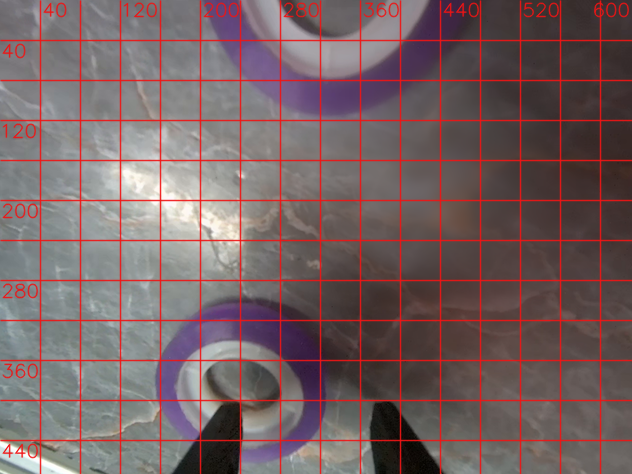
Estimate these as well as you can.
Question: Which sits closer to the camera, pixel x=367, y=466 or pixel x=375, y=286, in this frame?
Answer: pixel x=375, y=286

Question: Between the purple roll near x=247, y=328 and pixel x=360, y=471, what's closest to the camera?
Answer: the purple roll near x=247, y=328

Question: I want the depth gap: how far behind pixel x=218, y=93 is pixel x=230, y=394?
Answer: roughly 2.9 cm

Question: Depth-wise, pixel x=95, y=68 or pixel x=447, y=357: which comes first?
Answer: pixel x=95, y=68

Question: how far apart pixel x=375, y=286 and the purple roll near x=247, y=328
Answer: roughly 3.9 cm

